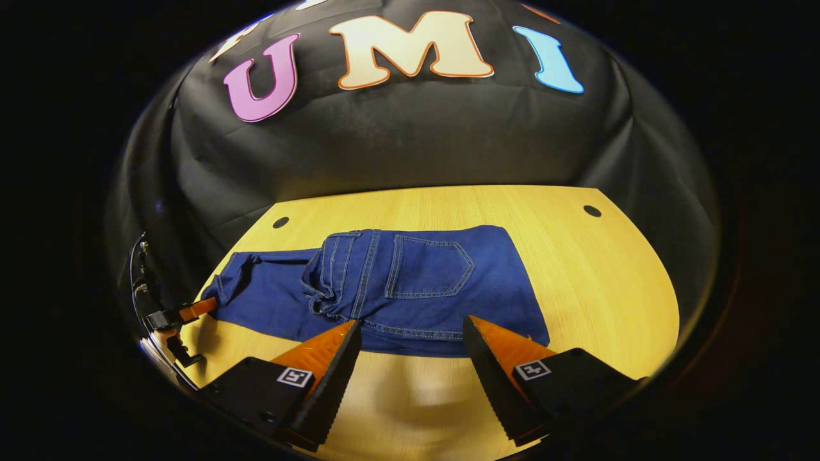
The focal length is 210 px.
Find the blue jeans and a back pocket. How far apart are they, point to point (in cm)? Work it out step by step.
Blue jeans: pixel (405, 280), depth ≈ 29.4 cm
Back pocket: pixel (431, 267), depth ≈ 31.2 cm
Gap across the image ≈ 4.3 cm
Depth gap = 31.2 − 29.4 = 1.8 cm
Total distance = √(gap across the image² + depth gap²) = √(4.3² + 1.8²) = 4.7 cm
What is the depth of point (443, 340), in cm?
21.7
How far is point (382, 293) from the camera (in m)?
0.274
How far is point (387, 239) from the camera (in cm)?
34.1
